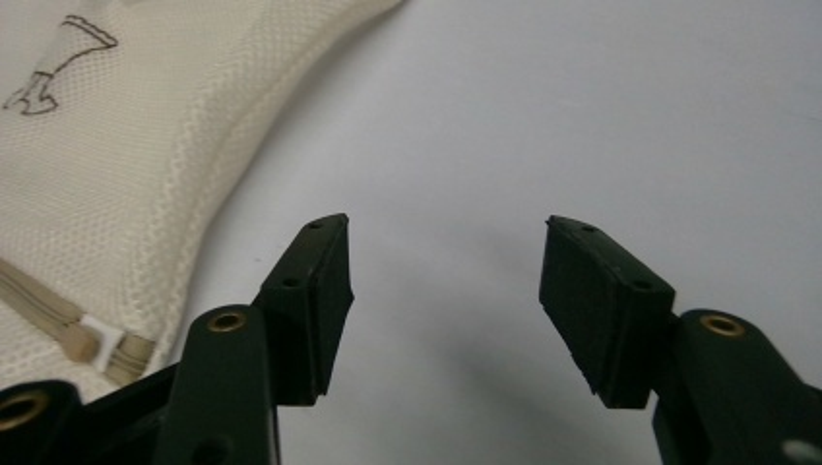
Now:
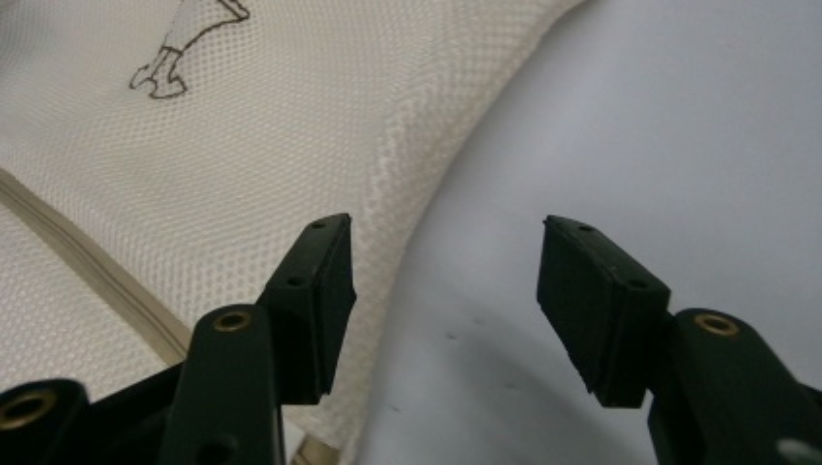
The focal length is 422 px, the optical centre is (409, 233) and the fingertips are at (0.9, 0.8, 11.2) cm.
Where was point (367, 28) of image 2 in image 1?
[209, 43]
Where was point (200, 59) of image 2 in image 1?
[70, 80]
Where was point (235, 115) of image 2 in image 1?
[100, 121]
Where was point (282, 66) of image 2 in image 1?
[143, 81]
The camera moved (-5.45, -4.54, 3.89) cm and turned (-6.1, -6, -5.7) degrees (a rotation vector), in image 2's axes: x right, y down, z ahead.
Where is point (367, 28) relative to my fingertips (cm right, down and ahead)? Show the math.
Match in image 1: (209, 43)
Lens distortion: small
Without the rotation = (209, 43) rotated by (6.1, 6, 5.7) degrees = (273, -22)
Parallax in x = 273 - 367 = -94 px
Pixels from centre = 273 - 409 = -136 px
Depth = (focal length * move right - pixels from centre * move ahead) / parallax = (422 * (-5.45) - (-136) * 3.89) / (-94) = (-2299.9 - (-529.04)) / (-94) = -1770.86 / (-94) = 18.8 cm
Right of the camera = (x - centre x) * depth / focal length = (367 - 409) * 18.8 / 422 = -1.9 cm
Down from the camera = (y - centre y) * depth / focal length = (28 - 233) * 18.8 / 422 = -9.1 cm
Offset = (right, down, depth) - fingertips = (-1.9, -9.1, 18.8) - (0.9, 0.8, 11.2) = (-2.8, -9.9, 7.6) cm
If I closed now, would that point be between the fingertips? no
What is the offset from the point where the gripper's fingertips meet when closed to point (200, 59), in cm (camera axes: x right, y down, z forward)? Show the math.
Match in image 1: (70, 80)
Lens distortion: small
Without the rotation = (70, 80) rotated by (6.1, 6, 5.7) degrees = (141, 10)
Parallax in x = 141 - 200 = -59 px
Pixels from centre = 141 - 409 = -268 px
Depth = (focal length * move right - pixels from centre * move ahead) / parallax = (422 * (-5.45) - (-268) * 3.89) / (-59) = (-2299.9 - (-1042.52)) / (-59) = -1257.38 / (-59) = 21.3 cm
Right of the camera ≈ -10.7 cm
Down from the camera ≈ -9.0 cm
Offset = (right, down, depth) - fingertips = (-10.7, -9.0, 21.3) - (0.9, 0.8, 11.2) = (-11.6, -9.8, 10.1) cm
If I closed now, would that point be between the fingertips? no
